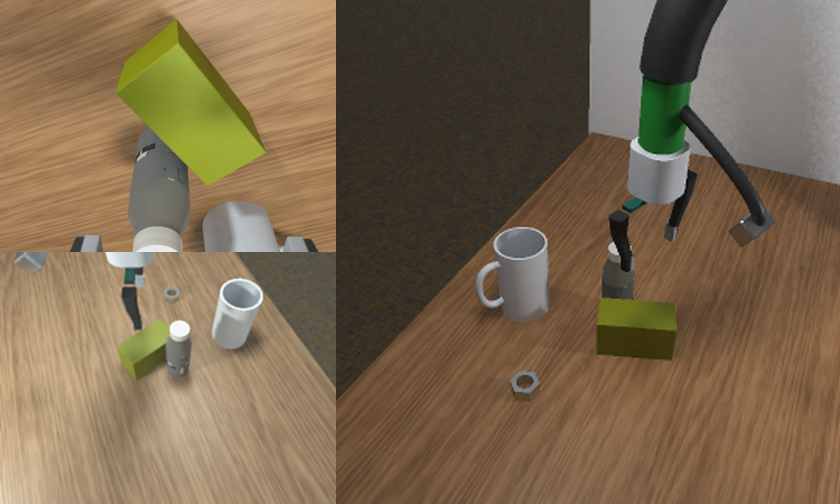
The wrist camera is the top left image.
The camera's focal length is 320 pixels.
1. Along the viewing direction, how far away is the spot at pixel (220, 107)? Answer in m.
Maybe 0.203 meters.
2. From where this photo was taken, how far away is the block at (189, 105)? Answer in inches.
Close to 8.0 inches.
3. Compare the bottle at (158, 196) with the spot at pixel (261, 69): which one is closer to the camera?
The bottle at (158, 196) is closer.
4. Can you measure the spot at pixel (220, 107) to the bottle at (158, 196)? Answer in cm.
6.9 centimeters or so.
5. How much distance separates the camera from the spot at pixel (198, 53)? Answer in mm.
It's roughly 221 millimeters from the lens.
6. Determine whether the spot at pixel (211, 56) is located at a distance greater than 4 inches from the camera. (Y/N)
Y
